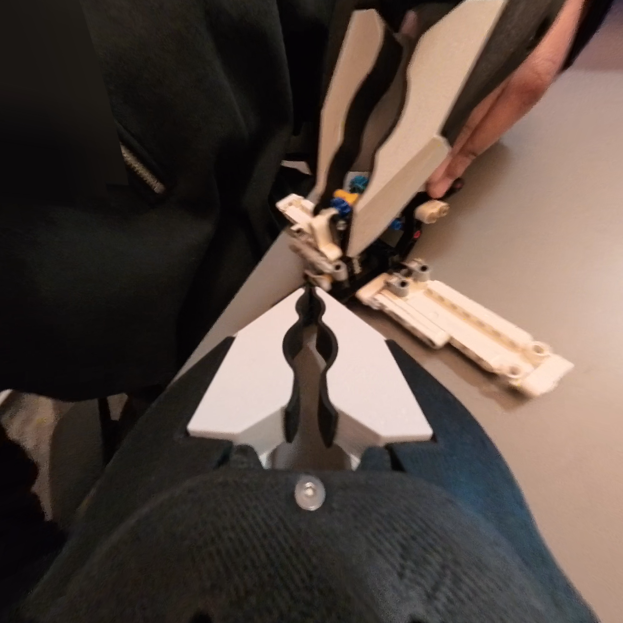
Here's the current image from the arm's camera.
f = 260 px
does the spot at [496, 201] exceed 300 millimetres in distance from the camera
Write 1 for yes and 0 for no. 0
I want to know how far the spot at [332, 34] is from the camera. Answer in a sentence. The spot at [332, 34] has a depth from the camera of 131 millimetres.
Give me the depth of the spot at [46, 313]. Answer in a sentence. The spot at [46, 313] lies at roughly 161 millimetres from the camera.
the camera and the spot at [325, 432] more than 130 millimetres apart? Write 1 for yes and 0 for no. 0
